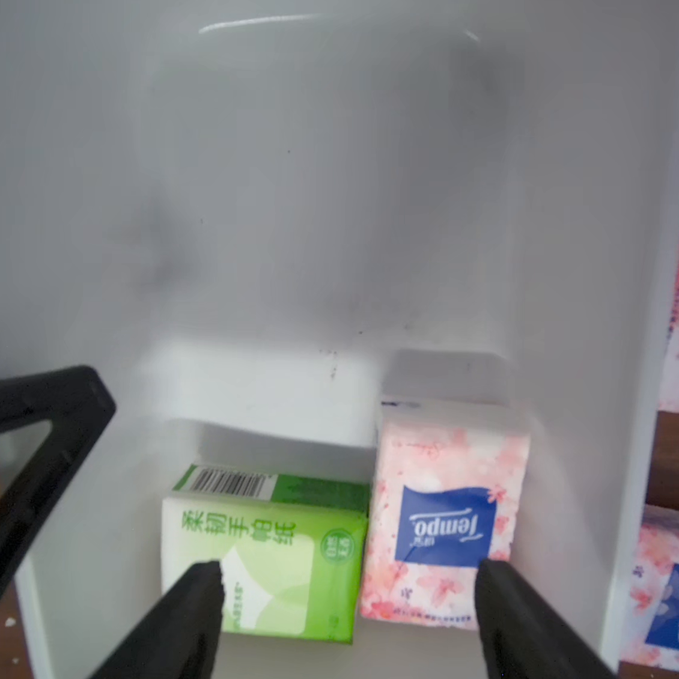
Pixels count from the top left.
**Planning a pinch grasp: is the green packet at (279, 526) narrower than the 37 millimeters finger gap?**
nope

